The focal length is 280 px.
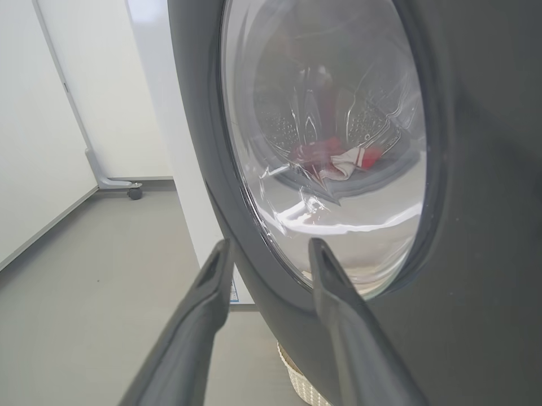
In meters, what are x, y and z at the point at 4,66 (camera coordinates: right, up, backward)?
(-0.770, 0.395, -0.744)

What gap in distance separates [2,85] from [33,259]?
54.1 centimetres

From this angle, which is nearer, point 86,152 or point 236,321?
point 236,321

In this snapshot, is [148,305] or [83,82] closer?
[148,305]

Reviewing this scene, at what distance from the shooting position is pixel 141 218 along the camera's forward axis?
1034mm

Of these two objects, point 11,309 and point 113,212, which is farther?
point 113,212

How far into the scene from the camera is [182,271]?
76.7cm

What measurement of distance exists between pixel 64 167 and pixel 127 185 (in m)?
0.237

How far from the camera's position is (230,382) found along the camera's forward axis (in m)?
0.496

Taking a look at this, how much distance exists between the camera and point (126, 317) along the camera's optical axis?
643mm

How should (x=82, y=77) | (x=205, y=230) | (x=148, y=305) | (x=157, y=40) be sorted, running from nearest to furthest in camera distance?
(x=157, y=40) → (x=205, y=230) → (x=148, y=305) → (x=82, y=77)

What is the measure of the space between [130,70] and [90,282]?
2.250 ft

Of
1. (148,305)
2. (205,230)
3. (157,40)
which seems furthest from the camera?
(148,305)

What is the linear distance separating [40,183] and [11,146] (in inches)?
6.23

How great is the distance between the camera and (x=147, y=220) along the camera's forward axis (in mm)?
1016

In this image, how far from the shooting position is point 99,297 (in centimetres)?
70.8

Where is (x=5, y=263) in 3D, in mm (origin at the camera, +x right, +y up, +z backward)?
(-824, -189, -821)

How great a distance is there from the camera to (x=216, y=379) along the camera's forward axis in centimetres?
50.1

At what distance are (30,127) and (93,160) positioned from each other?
0.268 meters

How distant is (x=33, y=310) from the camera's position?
686 millimetres

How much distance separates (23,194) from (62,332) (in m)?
0.517

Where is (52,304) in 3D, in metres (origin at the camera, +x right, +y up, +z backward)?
(-0.568, -0.266, -0.699)

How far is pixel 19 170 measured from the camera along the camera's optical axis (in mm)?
832
